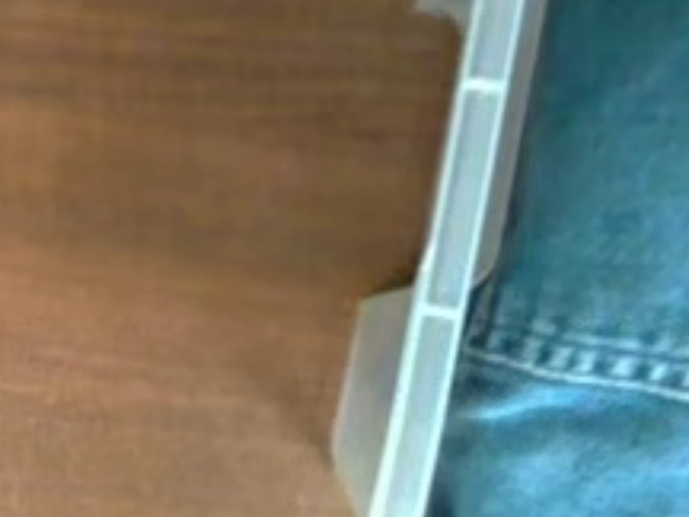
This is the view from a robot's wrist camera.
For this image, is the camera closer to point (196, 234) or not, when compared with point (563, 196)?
No.
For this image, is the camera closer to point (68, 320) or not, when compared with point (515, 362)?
No.
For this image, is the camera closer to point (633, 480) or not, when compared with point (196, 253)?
Yes.
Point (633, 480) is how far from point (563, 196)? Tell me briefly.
Straight line: 0.066 metres.
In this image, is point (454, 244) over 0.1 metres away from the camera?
Yes.
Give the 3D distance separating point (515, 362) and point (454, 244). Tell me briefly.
It's about 0.030 metres.
